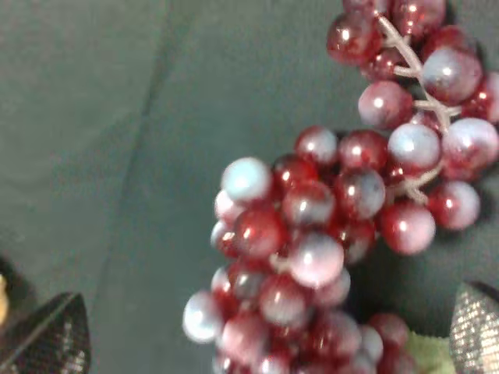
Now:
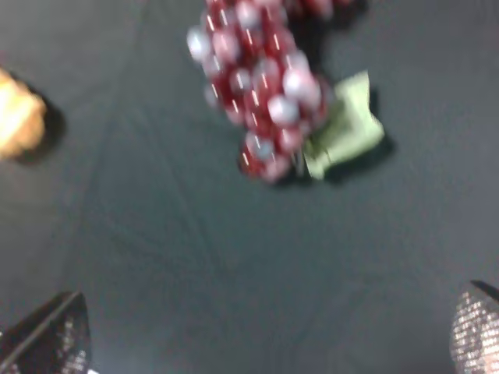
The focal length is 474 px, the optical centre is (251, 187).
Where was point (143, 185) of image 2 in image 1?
out of view
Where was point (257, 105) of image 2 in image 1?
out of view
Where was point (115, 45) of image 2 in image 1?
[88, 202]
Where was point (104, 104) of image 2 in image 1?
[77, 278]
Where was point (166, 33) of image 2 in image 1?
[160, 192]
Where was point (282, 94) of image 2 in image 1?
out of view
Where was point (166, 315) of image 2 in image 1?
out of view
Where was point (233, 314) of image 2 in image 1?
out of view
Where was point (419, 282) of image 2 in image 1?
out of view
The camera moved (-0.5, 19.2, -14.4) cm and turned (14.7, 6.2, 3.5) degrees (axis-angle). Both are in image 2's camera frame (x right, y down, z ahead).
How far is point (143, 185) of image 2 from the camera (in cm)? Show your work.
Same point in image 1: out of view, so can't triangulate
Depth ≈ 38.2 cm
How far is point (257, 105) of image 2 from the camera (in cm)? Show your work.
Same point in image 1: out of view, so can't triangulate
Depth ≈ 31.2 cm
